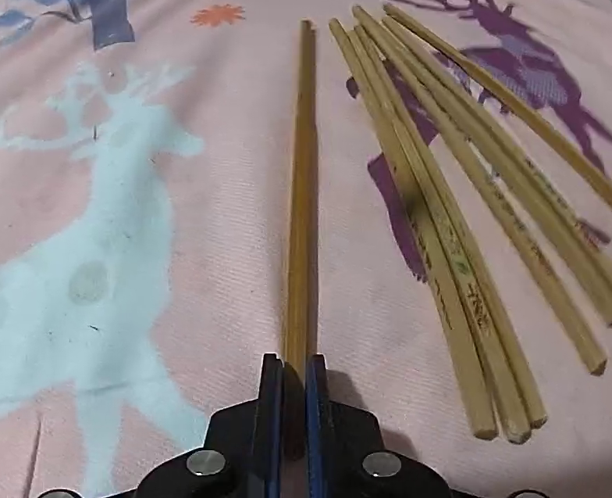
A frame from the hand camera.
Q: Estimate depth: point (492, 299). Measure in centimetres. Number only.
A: 14.6
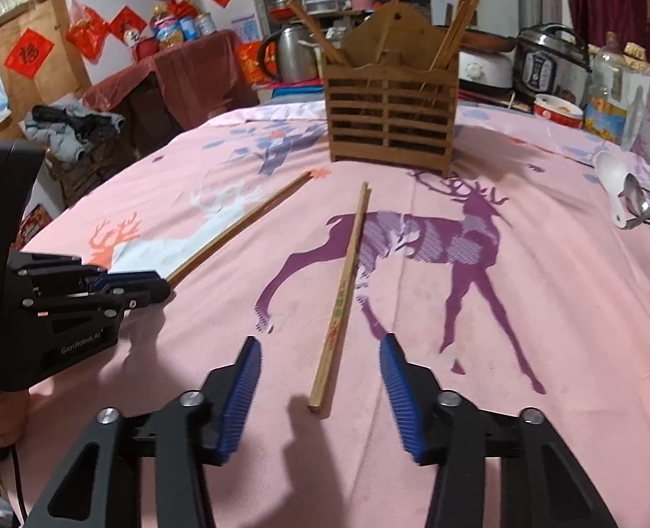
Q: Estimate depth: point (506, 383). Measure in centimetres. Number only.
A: 12.3
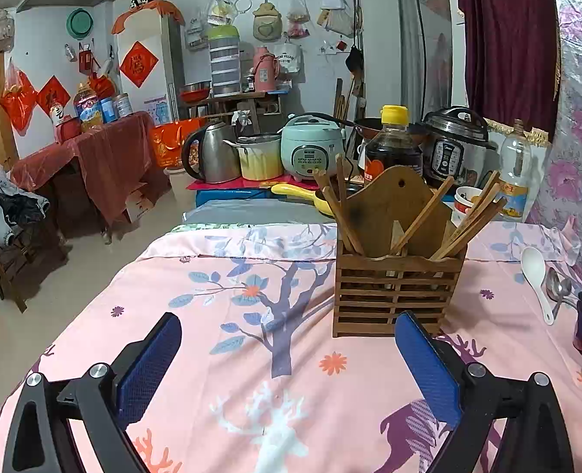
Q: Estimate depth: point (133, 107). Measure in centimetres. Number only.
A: 190.0
